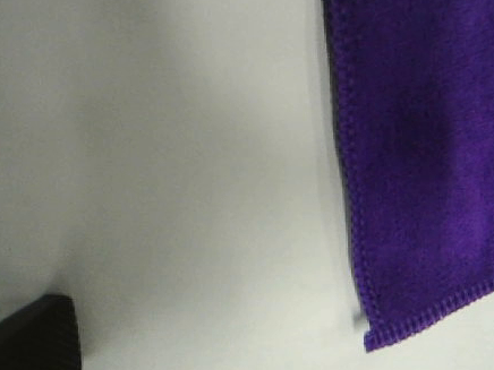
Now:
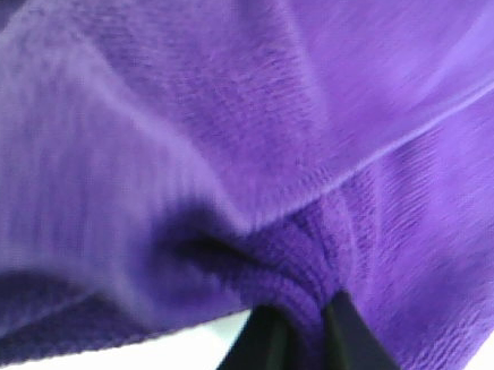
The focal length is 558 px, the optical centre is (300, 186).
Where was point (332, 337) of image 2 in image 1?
on the gripper
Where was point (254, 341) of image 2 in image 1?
on the gripper
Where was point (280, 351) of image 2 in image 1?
on the gripper
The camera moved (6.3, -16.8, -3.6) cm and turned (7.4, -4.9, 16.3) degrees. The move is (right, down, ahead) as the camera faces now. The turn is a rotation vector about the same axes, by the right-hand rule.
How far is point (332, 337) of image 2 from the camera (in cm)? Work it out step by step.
Match in image 1: it moves with the camera, so can't triangulate
Depth ≈ 9.6 cm
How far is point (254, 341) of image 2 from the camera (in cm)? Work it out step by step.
Match in image 1: it moves with the camera, so can't triangulate
Depth ≈ 9.5 cm
